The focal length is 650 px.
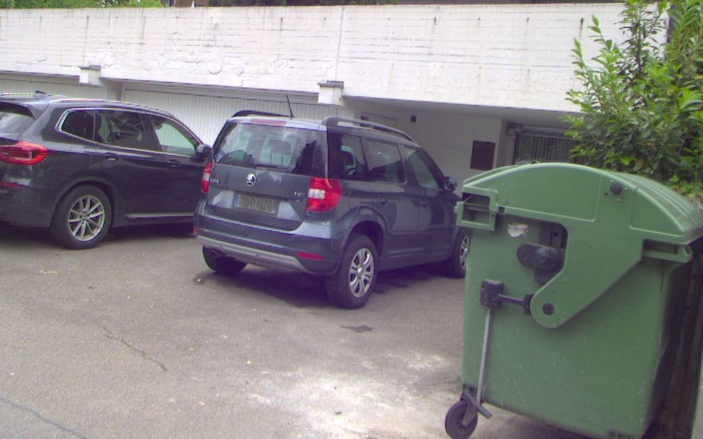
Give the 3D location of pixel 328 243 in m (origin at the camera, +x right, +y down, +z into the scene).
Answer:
(-0.20, 0.20, 5.65)

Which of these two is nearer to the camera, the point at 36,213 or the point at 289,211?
the point at 289,211

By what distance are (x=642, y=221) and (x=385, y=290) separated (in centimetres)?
432

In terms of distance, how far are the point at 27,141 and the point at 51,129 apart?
0.91 ft

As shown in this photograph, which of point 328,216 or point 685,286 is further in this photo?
point 328,216

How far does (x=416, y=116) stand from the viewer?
1168 centimetres

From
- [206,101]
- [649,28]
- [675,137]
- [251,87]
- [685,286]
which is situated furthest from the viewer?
[206,101]

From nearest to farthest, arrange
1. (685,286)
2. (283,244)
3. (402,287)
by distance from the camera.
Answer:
(685,286), (283,244), (402,287)

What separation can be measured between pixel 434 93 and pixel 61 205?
5.10m

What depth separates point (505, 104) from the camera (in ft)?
28.6

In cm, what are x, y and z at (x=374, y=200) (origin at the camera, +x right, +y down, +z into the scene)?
(21, -17, 612)

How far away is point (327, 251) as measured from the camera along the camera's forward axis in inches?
221

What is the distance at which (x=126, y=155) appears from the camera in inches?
295

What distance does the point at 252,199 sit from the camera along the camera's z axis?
596cm

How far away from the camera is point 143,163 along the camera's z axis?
25.4ft

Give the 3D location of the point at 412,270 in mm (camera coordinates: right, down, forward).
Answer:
(709, 573, 7910)

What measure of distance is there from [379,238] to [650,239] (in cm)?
362

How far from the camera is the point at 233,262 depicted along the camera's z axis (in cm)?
682

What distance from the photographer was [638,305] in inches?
119

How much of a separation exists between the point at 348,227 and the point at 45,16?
10367mm

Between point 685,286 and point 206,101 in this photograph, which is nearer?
point 685,286

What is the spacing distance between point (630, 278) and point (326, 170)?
3105mm

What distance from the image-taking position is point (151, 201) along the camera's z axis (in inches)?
311
